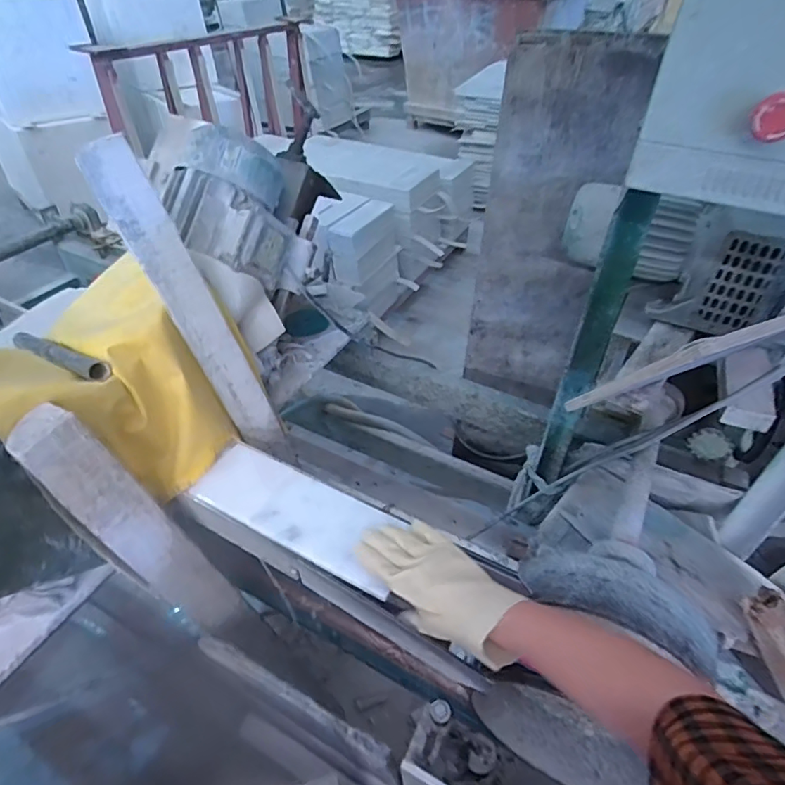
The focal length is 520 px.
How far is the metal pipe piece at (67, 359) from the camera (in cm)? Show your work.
Opposite edges: (13, 337), (109, 377)
Actual span: about 14.3 cm
Apparent span = sqrt((109 - 13)^2 + (377 - 337)^2) = 104 px
Distance = focal length * actual span / apparent span = 520 * 14.3 / 104 = 71.5 cm
